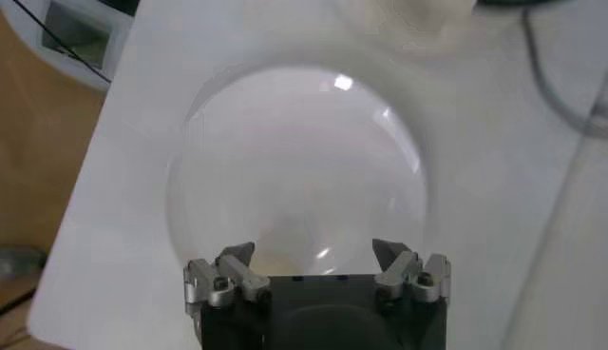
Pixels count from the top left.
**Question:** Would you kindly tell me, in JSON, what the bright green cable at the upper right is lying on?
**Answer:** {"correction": "The cable at the upper right is dark grey, not bright green.", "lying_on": "a pale, whitish surface"}

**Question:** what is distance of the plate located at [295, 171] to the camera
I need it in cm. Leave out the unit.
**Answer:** 39.6

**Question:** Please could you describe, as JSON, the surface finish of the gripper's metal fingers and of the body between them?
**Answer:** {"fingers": "silvery grey metal with darker tips", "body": "plain black"}

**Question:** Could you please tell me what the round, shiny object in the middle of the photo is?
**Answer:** It looks like a white plate.

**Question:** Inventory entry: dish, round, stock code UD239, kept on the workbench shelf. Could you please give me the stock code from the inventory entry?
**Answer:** The stock code is UD239.

